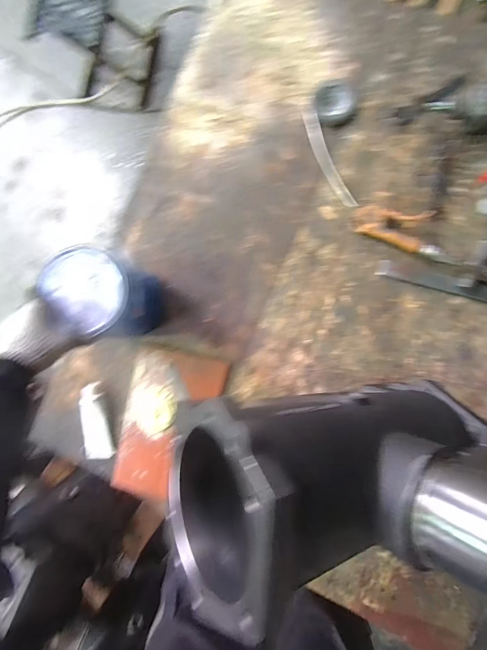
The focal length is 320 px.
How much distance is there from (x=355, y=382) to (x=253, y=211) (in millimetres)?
388

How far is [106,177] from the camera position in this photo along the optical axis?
1.183 meters

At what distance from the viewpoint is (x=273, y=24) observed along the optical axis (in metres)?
0.639

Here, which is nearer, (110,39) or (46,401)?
(46,401)

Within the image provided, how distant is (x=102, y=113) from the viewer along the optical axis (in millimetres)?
1201

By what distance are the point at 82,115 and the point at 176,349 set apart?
3.672 ft

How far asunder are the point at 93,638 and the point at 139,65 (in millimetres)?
1746

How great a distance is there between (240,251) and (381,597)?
700 millimetres

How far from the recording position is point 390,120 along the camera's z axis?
60.8 cm

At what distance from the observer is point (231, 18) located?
66.0 centimetres

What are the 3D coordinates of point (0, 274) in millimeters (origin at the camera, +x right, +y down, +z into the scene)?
(-972, -201, 1262)

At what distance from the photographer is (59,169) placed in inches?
46.75

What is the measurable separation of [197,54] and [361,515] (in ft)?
2.802

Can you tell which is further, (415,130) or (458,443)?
(415,130)

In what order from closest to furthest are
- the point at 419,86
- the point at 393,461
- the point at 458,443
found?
the point at 393,461 → the point at 458,443 → the point at 419,86

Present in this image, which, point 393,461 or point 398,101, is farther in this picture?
point 398,101

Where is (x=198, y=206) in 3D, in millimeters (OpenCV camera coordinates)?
(-92, -242, 644)

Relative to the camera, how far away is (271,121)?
2.050 feet

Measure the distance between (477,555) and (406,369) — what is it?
37.0 centimetres

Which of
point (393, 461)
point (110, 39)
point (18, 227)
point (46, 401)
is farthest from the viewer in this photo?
point (18, 227)

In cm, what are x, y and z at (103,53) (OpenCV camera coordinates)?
(-48.2, -93.5, 108.9)

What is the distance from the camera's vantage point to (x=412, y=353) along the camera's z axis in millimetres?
587

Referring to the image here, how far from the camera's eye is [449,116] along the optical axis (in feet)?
1.877
